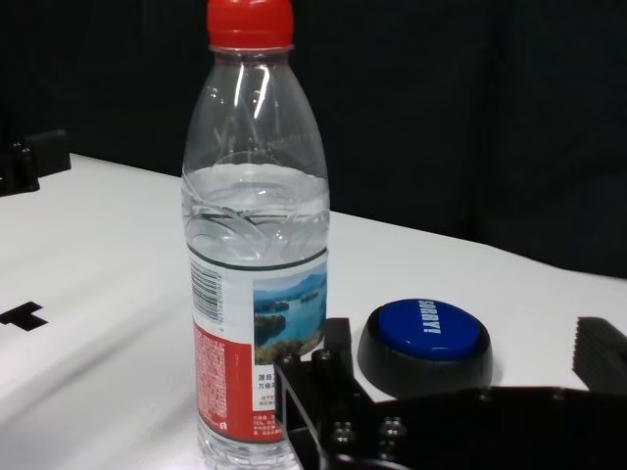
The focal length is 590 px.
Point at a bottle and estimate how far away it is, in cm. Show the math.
Location: (256, 188)
Edge pixels: (185, 234), (327, 234)
Size in the image = 327 − 185 = 142 px
True size ≈ 5.9 cm
Distance from the camera = focal length × true size ÷ size in the image = 590 × 5.9 ÷ 142 = 24.5 cm
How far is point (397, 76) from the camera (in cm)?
57.5
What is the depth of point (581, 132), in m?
0.51
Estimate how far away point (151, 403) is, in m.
0.35
